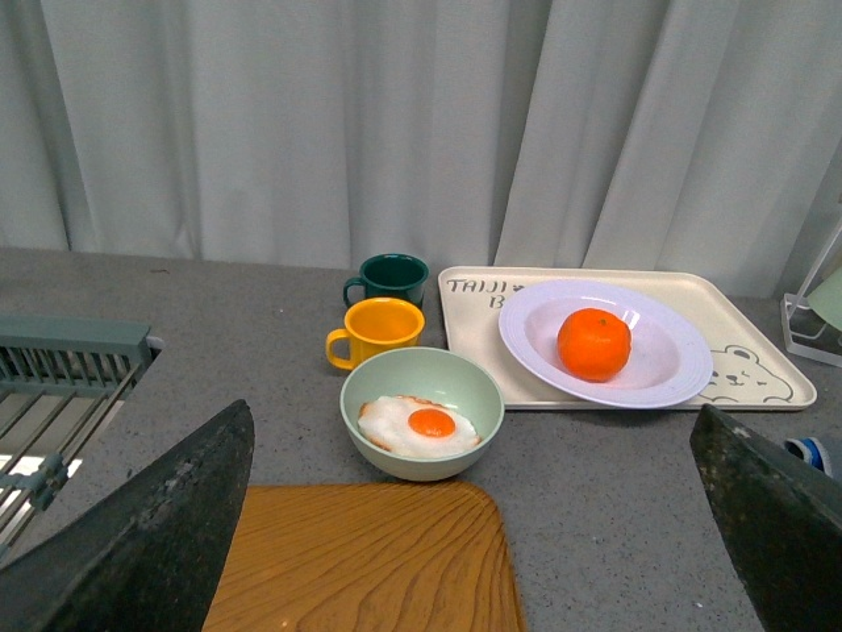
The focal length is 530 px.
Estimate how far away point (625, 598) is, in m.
0.35
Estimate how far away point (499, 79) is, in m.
0.58
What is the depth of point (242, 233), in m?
0.70
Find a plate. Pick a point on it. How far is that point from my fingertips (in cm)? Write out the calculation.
Where the fingertips would meet: pixel (473, 419), depth ≈ 10.2 cm
Plate: pixel (667, 371), depth ≈ 55.7 cm
Ahead = object depth − fingertip depth = 55.7 − 10.2 = 45.5 cm
Right of the fingertips ≈ 25.4 cm
Down from the fingertips ≈ 3.3 cm
Total distance = √(ahead² + right² + down²) = √(45.5² + 25.4² + 3.3²) = 52.2 cm
